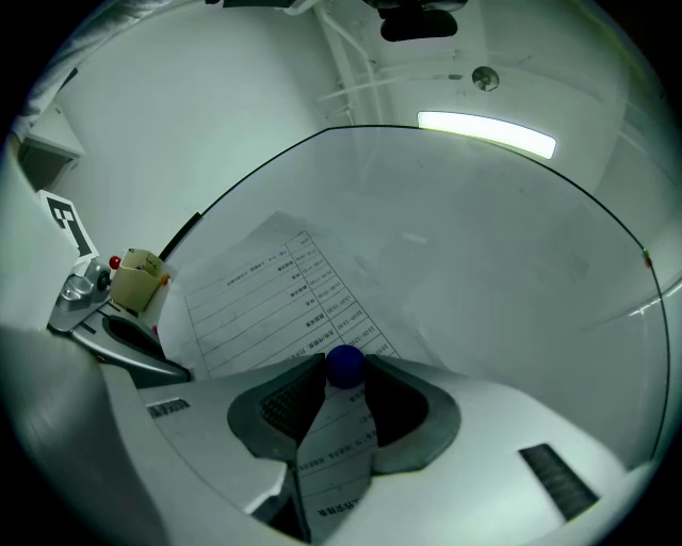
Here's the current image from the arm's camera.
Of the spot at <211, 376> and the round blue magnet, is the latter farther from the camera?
No
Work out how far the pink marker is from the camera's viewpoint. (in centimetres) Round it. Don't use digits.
Not in frame
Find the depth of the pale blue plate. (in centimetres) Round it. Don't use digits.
Not found
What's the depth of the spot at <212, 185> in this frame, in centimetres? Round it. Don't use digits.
Ninety centimetres
